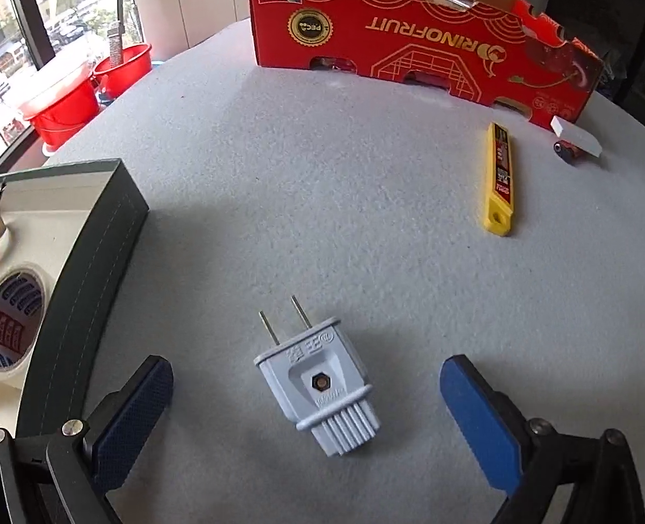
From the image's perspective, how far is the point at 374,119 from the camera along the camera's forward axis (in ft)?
0.63

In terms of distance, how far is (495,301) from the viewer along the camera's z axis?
5.06 inches

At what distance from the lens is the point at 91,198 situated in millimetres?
134

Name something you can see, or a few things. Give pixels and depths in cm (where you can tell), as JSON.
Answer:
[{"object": "white two-pin plug", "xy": [316, 380], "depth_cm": 9.8}, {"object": "dark green open box", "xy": [91, 287], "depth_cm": 10.4}, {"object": "red cardboard fruit box", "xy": [417, 48], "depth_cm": 19.4}, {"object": "yellow utility knife", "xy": [500, 178], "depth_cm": 15.8}, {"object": "red cylinder", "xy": [567, 150], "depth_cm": 18.6}, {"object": "tape roll", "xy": [11, 323]}]

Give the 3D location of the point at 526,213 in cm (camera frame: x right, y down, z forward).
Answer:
(12.0, -2.9, 15.8)

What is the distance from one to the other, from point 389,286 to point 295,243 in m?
0.04

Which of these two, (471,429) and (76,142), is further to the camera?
(76,142)

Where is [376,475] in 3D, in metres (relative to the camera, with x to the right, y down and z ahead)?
(0.020, 0.074, 0.092)

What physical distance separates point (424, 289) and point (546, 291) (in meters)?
0.07

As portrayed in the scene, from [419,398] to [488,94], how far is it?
237 mm

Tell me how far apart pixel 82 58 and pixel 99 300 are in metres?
1.23

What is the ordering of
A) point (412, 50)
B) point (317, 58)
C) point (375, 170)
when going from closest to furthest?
point (375, 170)
point (412, 50)
point (317, 58)

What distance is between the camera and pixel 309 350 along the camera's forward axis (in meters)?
0.10

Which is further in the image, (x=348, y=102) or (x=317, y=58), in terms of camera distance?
(x=317, y=58)

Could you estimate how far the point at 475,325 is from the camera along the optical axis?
123mm

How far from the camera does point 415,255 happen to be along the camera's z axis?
0.457 ft

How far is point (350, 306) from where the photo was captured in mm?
126

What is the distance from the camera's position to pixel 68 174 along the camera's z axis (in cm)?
12.1
